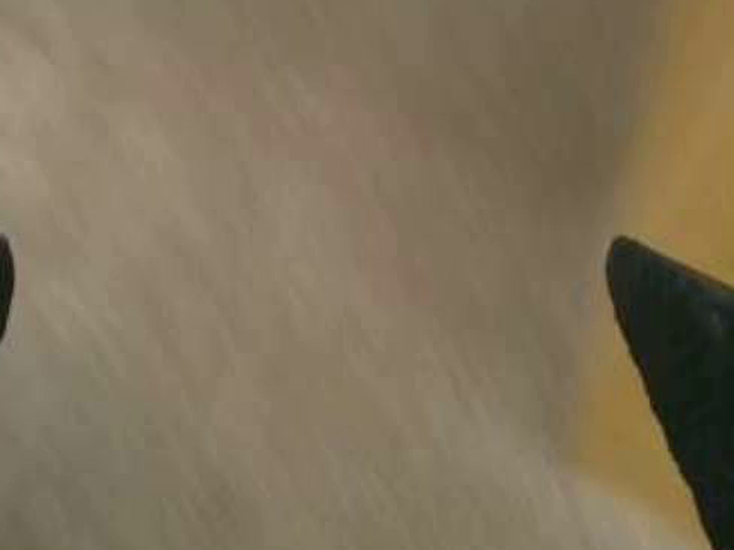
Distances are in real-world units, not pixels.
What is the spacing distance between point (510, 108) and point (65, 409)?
0.357m

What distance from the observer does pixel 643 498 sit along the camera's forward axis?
0.421 m

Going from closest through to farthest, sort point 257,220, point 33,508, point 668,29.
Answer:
point 33,508
point 257,220
point 668,29

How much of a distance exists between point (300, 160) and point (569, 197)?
18.9 centimetres

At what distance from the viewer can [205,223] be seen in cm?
48.2

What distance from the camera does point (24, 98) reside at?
1.661ft

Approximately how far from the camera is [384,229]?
0.501 meters

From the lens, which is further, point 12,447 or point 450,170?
point 450,170

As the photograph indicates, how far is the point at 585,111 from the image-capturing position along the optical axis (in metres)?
0.573

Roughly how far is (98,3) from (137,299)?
0.217 meters

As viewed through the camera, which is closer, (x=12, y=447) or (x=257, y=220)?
(x=12, y=447)

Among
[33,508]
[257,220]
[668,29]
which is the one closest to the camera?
[33,508]

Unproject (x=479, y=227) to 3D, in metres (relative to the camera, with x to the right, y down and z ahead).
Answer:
(0.073, -0.025, 0.514)

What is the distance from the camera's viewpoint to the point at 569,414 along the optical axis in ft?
1.518

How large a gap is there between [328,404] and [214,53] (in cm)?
23.7

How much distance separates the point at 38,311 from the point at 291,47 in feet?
0.811

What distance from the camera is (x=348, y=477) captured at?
423 millimetres

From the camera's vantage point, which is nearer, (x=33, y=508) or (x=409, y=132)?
(x=33, y=508)

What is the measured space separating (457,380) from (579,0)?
300 millimetres

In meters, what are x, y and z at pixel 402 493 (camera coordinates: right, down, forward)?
(0.018, 0.093, 0.424)

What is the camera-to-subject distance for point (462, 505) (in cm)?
42.6

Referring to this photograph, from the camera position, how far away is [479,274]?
0.497 metres

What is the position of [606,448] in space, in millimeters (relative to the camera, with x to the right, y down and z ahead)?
(124, 69, 409)
